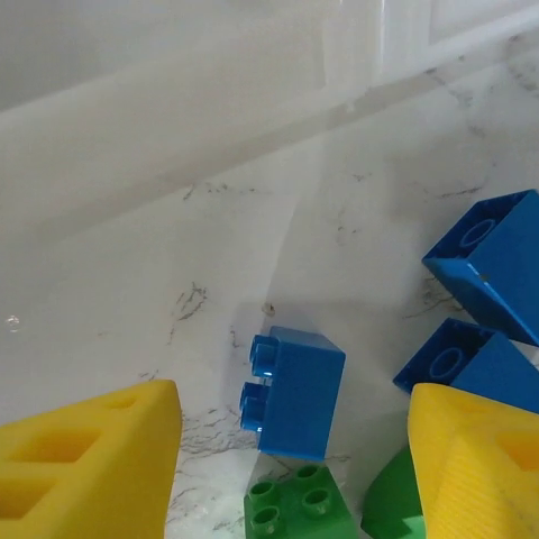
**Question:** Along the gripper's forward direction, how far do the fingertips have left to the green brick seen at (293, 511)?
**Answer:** Around 1cm forward.

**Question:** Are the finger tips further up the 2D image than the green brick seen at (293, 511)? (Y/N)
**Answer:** Y.

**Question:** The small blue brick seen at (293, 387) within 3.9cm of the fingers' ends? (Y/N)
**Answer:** Y

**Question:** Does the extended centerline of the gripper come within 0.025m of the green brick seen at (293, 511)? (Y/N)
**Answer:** N

